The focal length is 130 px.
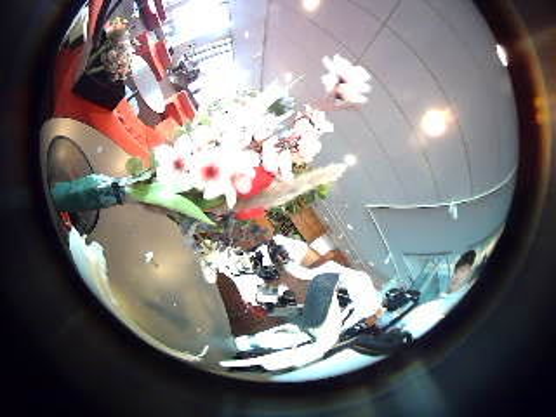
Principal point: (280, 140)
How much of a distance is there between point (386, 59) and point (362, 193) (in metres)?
2.505

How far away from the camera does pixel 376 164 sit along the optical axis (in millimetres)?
1849

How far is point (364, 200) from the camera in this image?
2.420m

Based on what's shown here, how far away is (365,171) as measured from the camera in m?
2.118

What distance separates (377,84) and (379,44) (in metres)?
0.496

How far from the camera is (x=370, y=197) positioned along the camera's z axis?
7.208 feet

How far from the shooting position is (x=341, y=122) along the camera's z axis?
7.281 feet

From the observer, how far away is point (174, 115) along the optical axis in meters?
2.363

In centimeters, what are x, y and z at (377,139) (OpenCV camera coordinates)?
(144.0, -1.9, 166.5)

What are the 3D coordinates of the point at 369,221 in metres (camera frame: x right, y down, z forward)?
(2.127, 1.926, 2.441)

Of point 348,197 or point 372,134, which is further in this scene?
point 348,197

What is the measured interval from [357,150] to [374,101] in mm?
968

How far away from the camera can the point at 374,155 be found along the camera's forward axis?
5.986ft

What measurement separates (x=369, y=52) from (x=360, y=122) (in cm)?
102.5

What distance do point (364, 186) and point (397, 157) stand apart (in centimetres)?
109.8

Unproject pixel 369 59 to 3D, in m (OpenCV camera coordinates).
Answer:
(1.091, -0.998, 1.248)

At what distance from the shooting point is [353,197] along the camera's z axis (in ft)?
8.921

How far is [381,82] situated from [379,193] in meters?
1.918

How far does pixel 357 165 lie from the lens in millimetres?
2280
